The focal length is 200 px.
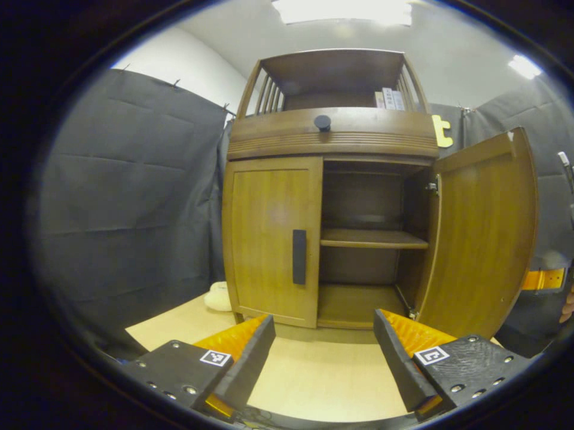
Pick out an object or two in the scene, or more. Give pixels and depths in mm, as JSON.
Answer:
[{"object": "shoe cabinet", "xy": [333, 135], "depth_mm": 444}]

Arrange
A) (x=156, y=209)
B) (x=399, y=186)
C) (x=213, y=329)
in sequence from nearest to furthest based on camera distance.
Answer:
(x=213, y=329), (x=399, y=186), (x=156, y=209)

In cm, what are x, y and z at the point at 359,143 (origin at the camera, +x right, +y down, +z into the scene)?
(17.5, -20.7, 42.7)

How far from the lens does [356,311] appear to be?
1.858ft

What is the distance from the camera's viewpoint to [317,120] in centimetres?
42.0

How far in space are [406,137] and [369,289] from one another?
72.2 cm

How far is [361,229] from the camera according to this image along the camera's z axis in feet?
2.278

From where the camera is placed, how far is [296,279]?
45.4 cm

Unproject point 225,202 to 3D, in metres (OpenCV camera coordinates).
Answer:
(-0.186, -0.044, 0.557)

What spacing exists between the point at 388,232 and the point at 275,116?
1.941 feet

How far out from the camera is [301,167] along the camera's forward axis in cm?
47.6

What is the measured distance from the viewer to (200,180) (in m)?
1.462

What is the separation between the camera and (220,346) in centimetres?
8.9

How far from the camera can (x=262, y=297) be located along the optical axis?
538 mm

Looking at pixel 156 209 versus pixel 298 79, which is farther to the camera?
pixel 156 209

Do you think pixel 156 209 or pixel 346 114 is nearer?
pixel 346 114

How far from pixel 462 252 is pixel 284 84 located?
1.112 metres

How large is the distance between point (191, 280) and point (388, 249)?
1.347 m
